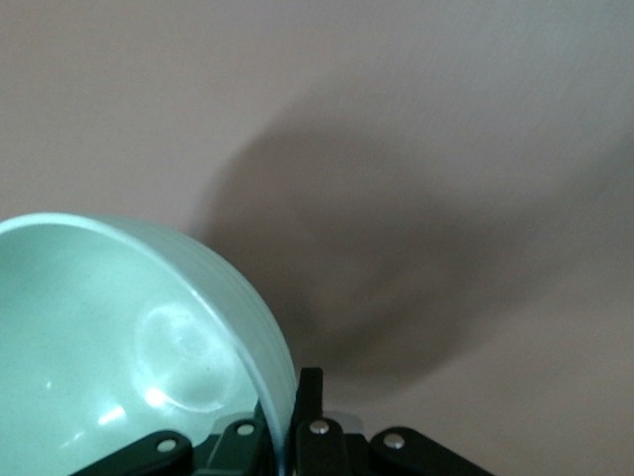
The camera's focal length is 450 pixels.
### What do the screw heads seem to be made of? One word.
Metal

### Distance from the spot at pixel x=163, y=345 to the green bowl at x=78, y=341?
The distance is about 33 millimetres.

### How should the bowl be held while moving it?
Keep a steady grip on its rim and move it slowly so it doesn't slip.

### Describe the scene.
A pale green bowl is at the lower left, with its rim between black gripper fingers. Behind it is a plain, light greyish surface with a soft, dark shadow across it.

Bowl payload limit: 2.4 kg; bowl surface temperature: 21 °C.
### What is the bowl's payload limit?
2.4 kg

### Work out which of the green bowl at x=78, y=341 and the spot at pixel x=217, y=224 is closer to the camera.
Looks like the green bowl at x=78, y=341.

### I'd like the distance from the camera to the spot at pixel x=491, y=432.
The camera is 204 millimetres from the spot at pixel x=491, y=432.

